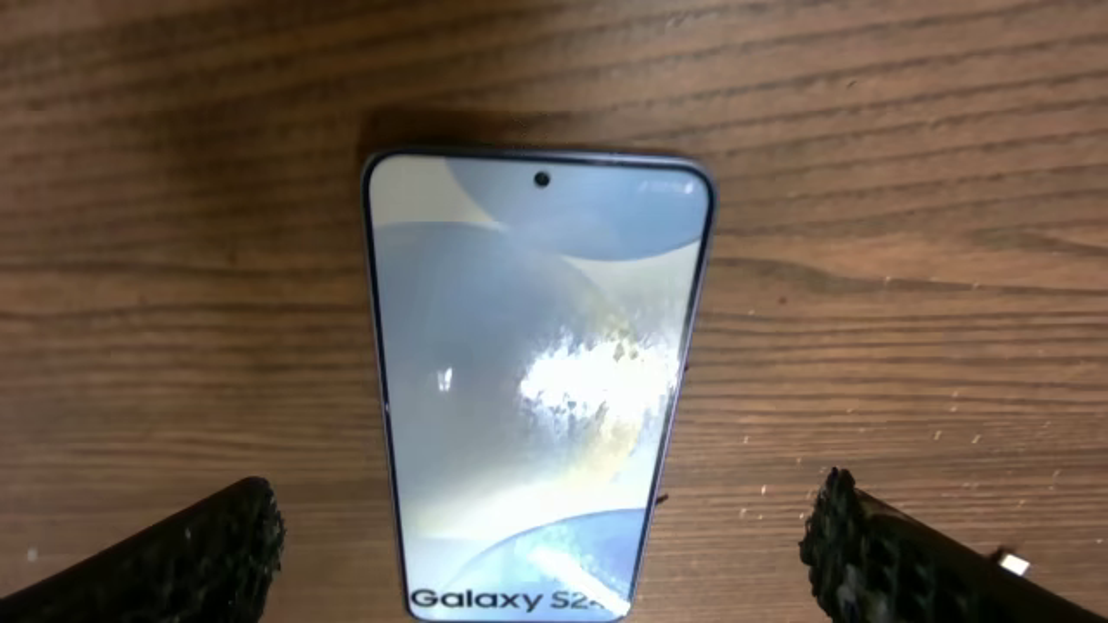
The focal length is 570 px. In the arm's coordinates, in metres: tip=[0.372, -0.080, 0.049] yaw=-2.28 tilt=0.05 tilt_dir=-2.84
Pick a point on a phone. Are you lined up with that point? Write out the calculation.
Phone: at (537, 248)
Going straight down, the gripper lands at: (543, 354)
Offset right in the picture ~ -0.001 m
Offset up in the picture ~ 0.029 m
Picture right, in the arm's axes = (cos(yaw), sin(yaw)) = (cos(-2.28), sin(-2.28)) = (-0.651, -0.759)
Picture up, in the arm's axes = (-sin(yaw), cos(yaw)) = (0.759, -0.651)
Move = offset right * picture right + offset up * picture up = -0.001 * (-0.651, -0.759) + 0.029 * (0.759, -0.651) = (0.023, -0.018) m
Goal = tip + move = (0.372, -0.080) + (0.023, -0.018) = (0.395, -0.098) m
Length of the move = sqrt(0.023**2 + (-0.018)**2) = 0.029 m
Lined up (within 0.02 m)? 0.029 >= 0.02, so no
